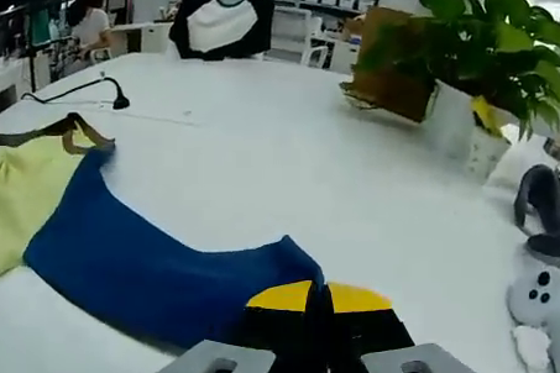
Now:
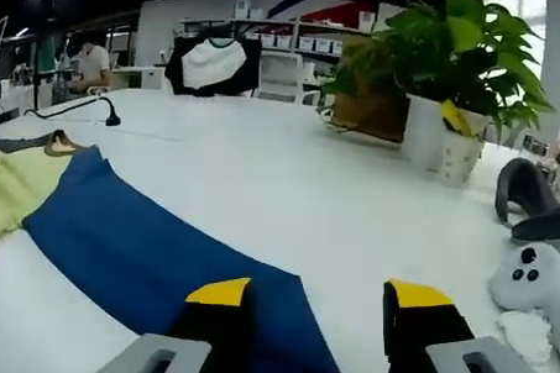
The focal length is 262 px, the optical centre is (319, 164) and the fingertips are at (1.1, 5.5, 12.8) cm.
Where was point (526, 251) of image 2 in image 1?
[542, 274]
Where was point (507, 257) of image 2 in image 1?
[524, 270]
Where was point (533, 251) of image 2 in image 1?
[548, 275]
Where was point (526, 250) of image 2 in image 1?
[542, 272]
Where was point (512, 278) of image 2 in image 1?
[528, 297]
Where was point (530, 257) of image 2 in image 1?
[545, 280]
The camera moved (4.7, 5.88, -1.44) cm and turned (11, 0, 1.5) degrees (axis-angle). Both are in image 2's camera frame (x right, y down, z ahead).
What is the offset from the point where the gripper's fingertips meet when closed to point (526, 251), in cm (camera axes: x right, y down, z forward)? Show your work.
Same point in image 1: (542, 274)
Lens distortion: too large to triangulate
Depth by eye ≈ 16.0 cm
Right of the camera ≈ 17.4 cm
Down from the camera ≈ 7.3 cm
Offset = (right, down, depth) − fingertips = (17.4, 7.3, 16.0) − (1.1, 5.5, 12.8) = (16.3, 1.8, 3.2) cm
Would closing now pinch that exact spot? no
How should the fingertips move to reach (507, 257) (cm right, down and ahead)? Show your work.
Same point in image 1: (524, 270)
Lens distortion: too large to triangulate
Depth by eye ≈ 18.1 cm
Right of the camera ≈ 17.1 cm
Down from the camera ≈ 8.5 cm
Offset = (right, down, depth) − fingertips = (17.1, 8.5, 18.1) − (1.1, 5.5, 12.8) = (16.0, 3.0, 5.3) cm
Would closing now pinch that exact spot? no
